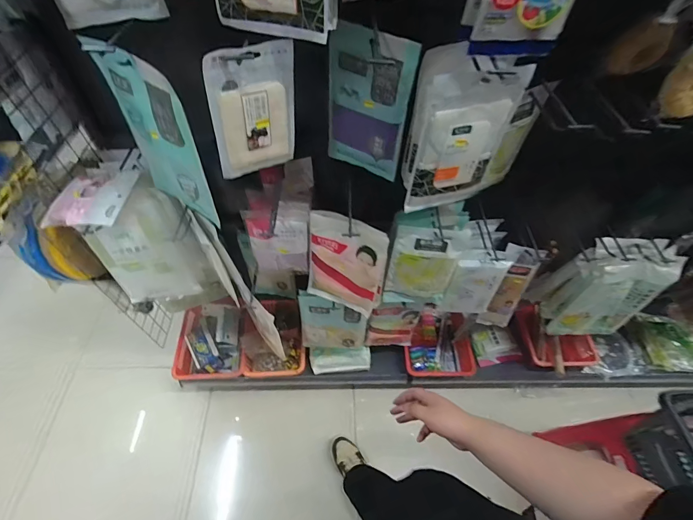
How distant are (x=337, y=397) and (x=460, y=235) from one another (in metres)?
0.905

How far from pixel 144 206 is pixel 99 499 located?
59.16 inches

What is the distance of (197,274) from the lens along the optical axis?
0.974 metres

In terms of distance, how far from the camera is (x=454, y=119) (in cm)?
57.2

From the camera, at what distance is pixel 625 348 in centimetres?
141.1

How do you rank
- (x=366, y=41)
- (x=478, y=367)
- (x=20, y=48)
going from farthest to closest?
(x=478, y=367) > (x=20, y=48) > (x=366, y=41)

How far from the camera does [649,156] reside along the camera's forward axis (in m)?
0.685

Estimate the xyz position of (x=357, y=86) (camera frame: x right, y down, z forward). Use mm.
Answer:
(20, -314, 640)

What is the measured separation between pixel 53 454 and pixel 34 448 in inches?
5.29

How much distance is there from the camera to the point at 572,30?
0.691 m

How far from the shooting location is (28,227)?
2.520 feet

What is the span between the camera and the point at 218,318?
4.487 ft

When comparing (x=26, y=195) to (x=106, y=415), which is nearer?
(x=26, y=195)

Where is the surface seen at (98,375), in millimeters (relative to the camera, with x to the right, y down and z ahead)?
(-1133, 529, 1614)

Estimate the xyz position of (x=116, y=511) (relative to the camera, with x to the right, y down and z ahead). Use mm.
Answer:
(-1019, 1113, 1567)

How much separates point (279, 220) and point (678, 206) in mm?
1032

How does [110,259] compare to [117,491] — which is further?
[117,491]

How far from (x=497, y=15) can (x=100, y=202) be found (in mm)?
796

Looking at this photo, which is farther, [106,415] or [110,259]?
[106,415]

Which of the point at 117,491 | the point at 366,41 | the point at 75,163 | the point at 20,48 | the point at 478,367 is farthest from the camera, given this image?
the point at 117,491

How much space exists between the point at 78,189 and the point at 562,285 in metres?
1.269

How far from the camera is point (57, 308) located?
1.569 meters

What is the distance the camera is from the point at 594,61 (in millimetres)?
666
